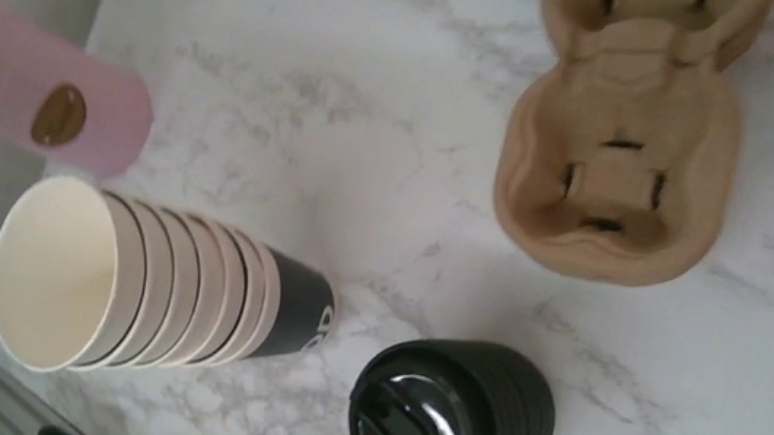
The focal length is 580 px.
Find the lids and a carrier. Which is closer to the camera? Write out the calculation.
Lids: at (455, 425), depth ≈ 26.6 cm
Carrier: at (620, 130), depth ≈ 30.6 cm
Comparison: 26.6 < 30.6
Closer to the camera: lids
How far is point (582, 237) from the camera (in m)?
0.280
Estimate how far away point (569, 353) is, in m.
0.349
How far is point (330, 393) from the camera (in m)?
0.424
